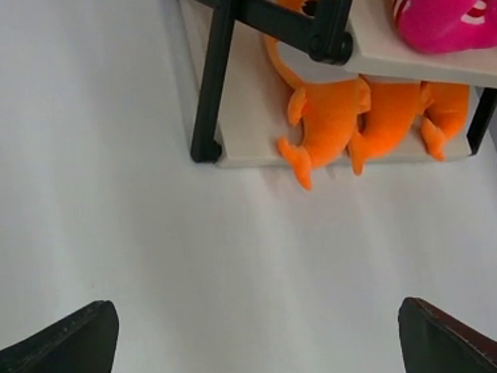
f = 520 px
Would you say the hot-pink stuffed toy @ (444, 11) is less than 0.71 meters from the gripper's fingertips?
yes
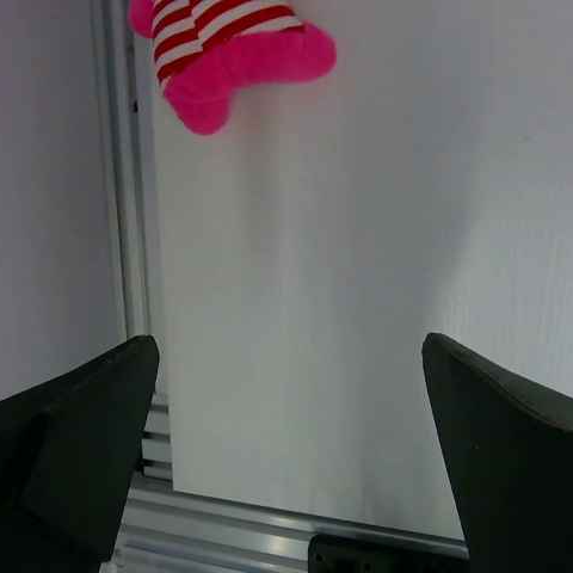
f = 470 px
Would you say the hot-pink stuffed toy @ (216, 47) is less than 0.1 meters from the gripper's fingertips?
no
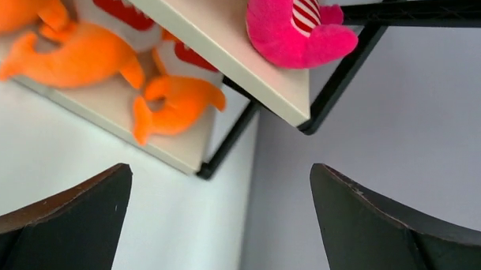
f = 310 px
Would you say the hot-pink stuffed toy @ (297, 32) is less than 0.1 meters from the gripper's fingertips?
no
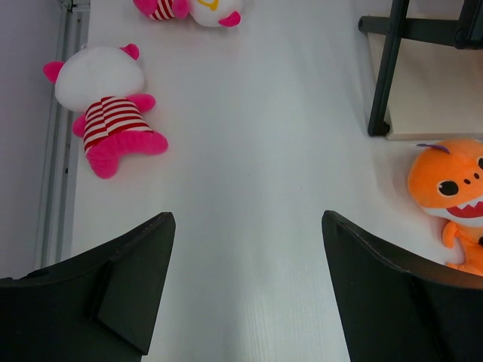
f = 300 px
Would you say the orange toy @ (445, 180) is less than 0.16 meters from the gripper's fingertips?
no
